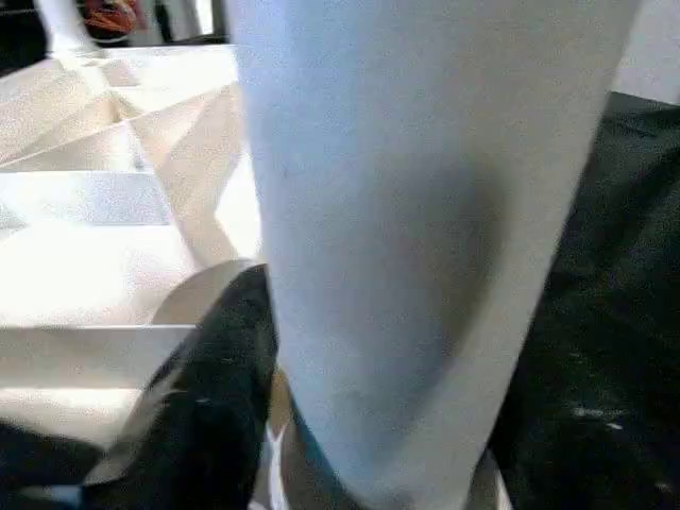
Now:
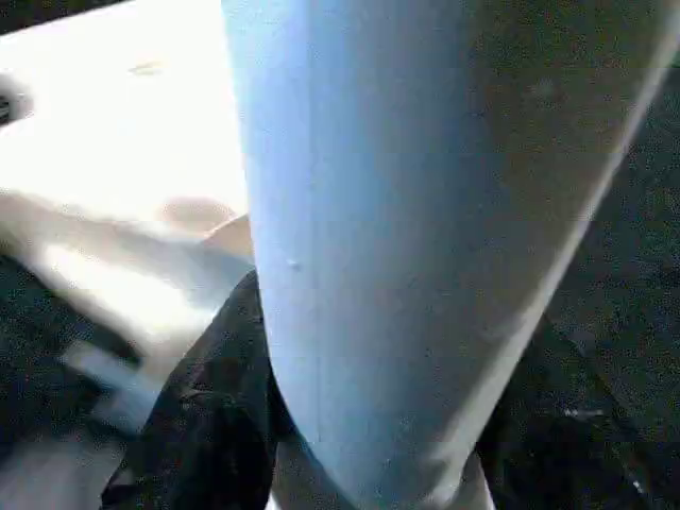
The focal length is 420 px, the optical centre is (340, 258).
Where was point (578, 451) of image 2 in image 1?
on the gripper
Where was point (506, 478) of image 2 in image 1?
on the gripper
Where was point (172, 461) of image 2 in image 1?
on the gripper
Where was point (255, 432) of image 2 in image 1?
on the gripper
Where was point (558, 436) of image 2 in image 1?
on the gripper
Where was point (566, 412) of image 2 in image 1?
on the gripper
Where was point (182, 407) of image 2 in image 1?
on the gripper
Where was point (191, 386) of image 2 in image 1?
on the gripper
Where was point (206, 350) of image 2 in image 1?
on the gripper
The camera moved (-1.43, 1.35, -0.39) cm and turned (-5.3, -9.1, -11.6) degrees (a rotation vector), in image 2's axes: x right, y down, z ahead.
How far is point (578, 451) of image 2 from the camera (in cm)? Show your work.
Match in image 1: it moves with the camera, so can't triangulate
Estimated depth: about 6.0 cm
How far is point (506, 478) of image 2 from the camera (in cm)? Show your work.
Match in image 1: it moves with the camera, so can't triangulate
Estimated depth: about 6.9 cm
